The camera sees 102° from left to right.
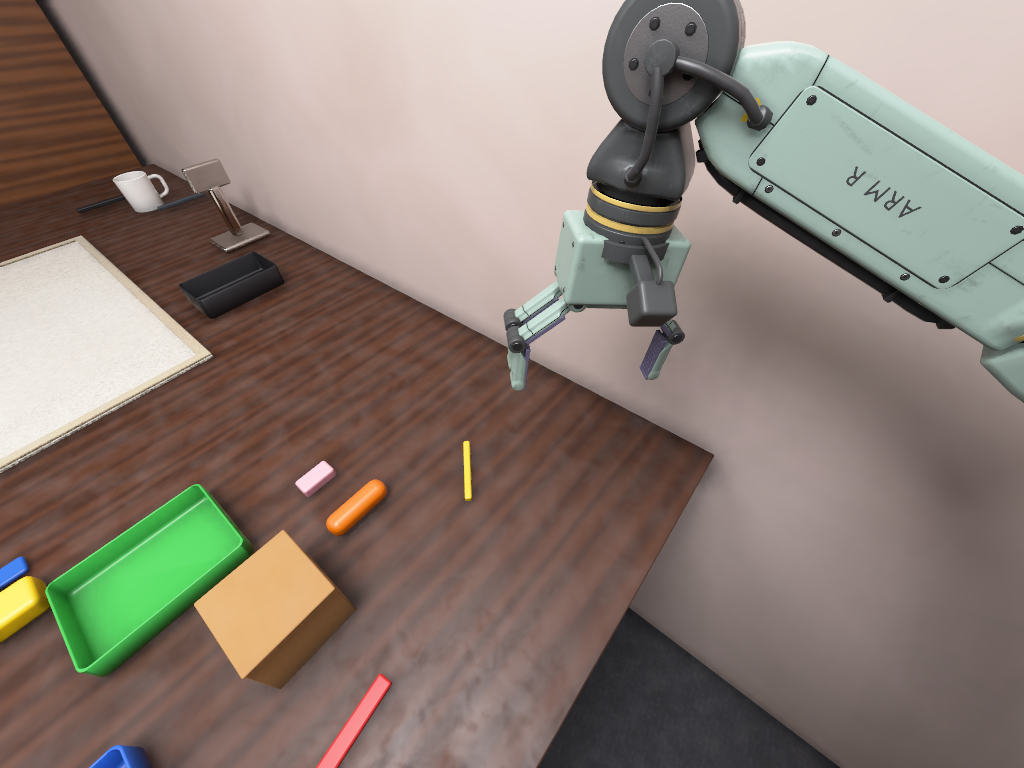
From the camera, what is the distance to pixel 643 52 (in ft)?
0.70

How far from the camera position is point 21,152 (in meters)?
1.39

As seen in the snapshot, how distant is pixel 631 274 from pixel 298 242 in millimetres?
1111

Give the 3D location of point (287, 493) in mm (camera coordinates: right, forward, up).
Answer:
(-328, 606, -160)

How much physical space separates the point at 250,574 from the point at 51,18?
2115 millimetres

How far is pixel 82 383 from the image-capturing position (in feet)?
2.53

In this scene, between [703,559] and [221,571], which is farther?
[703,559]

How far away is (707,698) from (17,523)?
140.8cm

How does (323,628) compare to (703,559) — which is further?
(703,559)

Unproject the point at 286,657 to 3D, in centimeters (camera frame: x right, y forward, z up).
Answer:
(-23.1, 42.6, -28.1)

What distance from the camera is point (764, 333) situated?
46.6 centimetres

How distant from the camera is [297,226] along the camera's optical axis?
3.620 ft

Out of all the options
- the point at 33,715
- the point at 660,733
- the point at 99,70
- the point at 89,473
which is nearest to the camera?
the point at 33,715

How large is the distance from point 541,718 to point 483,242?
62.8 centimetres

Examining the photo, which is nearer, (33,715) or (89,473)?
(33,715)

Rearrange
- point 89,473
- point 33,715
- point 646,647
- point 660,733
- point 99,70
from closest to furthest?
point 33,715
point 89,473
point 660,733
point 646,647
point 99,70

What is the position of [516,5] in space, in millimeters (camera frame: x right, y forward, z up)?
(5, 430, 392)

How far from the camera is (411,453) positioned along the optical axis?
64.6 cm

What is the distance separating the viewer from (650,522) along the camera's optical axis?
1.824ft

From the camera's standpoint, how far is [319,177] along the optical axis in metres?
0.88

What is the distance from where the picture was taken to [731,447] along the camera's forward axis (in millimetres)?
595

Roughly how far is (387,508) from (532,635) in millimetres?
254

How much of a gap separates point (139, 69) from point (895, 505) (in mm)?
1932
